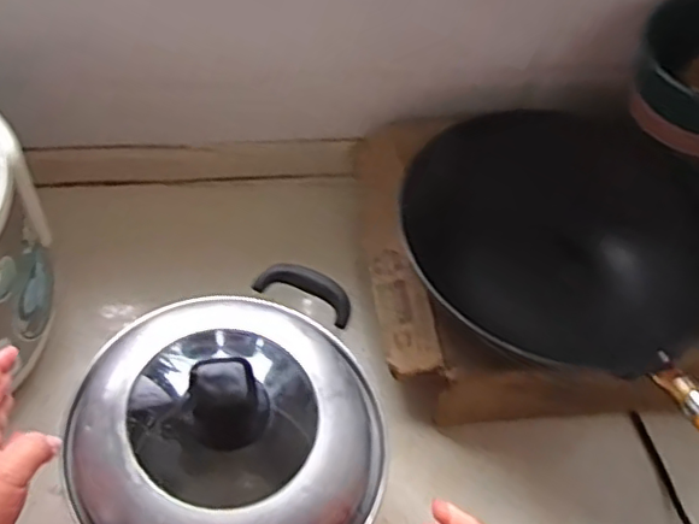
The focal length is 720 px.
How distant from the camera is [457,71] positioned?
0.957 m

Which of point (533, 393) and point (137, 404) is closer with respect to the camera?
point (137, 404)

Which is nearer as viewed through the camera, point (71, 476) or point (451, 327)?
point (71, 476)

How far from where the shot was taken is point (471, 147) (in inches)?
31.84

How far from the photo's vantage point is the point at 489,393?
0.751 m

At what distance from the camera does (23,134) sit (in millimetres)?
837

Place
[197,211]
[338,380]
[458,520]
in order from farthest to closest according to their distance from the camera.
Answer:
[197,211] > [338,380] > [458,520]

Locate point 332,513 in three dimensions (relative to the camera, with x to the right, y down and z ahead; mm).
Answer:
(-14, 194, 548)

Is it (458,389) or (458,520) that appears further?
(458,389)

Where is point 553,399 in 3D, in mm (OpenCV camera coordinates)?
(210, 146, 793)

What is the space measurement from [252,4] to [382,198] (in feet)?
0.976

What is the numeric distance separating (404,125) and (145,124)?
13.19 inches

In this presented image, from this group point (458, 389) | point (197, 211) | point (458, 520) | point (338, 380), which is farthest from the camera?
point (197, 211)

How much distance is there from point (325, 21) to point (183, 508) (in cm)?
64.8

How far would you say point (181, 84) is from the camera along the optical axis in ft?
3.039

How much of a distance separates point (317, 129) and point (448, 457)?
475mm

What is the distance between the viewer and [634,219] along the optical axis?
0.787 meters

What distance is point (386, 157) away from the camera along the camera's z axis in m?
0.868

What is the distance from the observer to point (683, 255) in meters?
0.757

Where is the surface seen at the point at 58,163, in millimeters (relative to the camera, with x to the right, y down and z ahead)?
(-352, -121, 836)

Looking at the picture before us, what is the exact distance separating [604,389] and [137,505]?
1.683 ft

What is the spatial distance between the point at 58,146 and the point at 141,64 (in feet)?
0.486

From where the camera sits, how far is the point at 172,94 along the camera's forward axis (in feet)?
3.044
